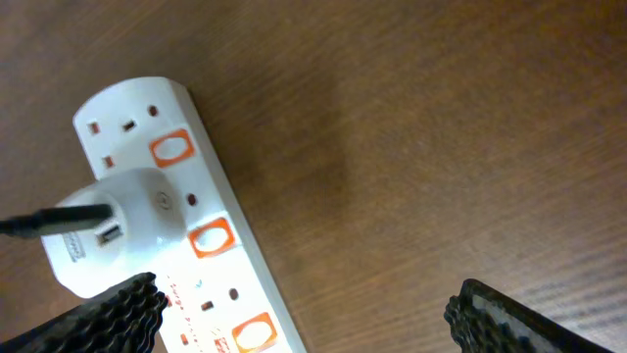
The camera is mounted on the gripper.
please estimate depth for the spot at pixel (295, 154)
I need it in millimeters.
185mm
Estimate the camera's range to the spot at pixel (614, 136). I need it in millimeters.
151mm
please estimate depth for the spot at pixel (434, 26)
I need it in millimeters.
171mm
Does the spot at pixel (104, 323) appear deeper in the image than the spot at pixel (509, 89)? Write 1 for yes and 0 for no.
0
